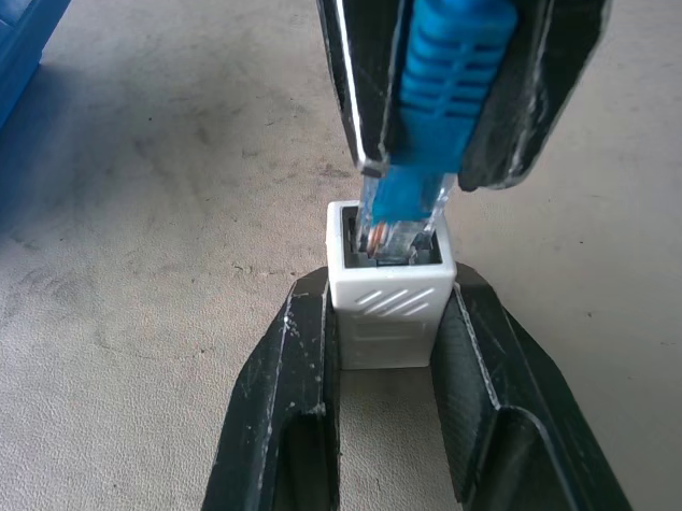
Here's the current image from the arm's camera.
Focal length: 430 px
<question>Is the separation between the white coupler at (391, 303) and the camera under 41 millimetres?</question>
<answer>Nope</answer>
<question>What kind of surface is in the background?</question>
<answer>A scuffed, greyish textured surface</answer>
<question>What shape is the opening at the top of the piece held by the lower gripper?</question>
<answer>Roughly rectangular</answer>
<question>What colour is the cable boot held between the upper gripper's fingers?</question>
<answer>The cable boot is bright blue.</answer>
